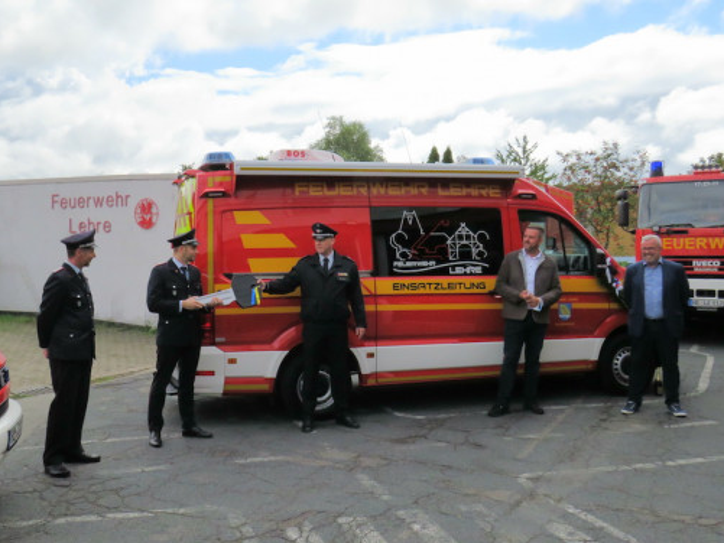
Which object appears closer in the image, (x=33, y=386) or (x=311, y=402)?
(x=311, y=402)

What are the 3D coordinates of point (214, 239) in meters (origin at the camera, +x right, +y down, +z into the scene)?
(-1.36, -0.30, 6.39)

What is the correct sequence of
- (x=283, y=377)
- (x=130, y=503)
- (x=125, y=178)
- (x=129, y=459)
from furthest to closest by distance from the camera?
(x=125, y=178) → (x=283, y=377) → (x=129, y=459) → (x=130, y=503)

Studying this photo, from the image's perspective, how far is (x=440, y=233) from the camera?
711cm

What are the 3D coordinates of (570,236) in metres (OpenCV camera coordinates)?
(2.18, -0.38, 7.63)

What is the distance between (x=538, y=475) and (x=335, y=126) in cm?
6904

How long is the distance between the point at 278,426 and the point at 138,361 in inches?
180

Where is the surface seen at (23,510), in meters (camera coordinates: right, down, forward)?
(-2.23, 1.57, 4.55)

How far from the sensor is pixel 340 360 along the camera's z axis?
21.4 ft

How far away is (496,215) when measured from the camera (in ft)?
24.1

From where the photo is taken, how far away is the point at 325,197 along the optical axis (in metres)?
6.80

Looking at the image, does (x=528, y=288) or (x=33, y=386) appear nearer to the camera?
(x=528, y=288)

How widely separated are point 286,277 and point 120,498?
2.38 m

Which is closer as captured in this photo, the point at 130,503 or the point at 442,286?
the point at 130,503

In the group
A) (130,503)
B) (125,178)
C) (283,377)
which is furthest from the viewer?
(125,178)

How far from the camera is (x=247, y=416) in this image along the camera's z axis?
7.10m

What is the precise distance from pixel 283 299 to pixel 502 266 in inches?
86.7

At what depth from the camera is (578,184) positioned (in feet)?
90.4

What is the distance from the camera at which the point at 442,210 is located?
712 centimetres

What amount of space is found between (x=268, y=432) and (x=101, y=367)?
455 centimetres

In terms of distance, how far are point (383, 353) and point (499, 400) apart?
124cm

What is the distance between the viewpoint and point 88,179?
13.7 meters

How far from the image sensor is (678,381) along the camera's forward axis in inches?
287
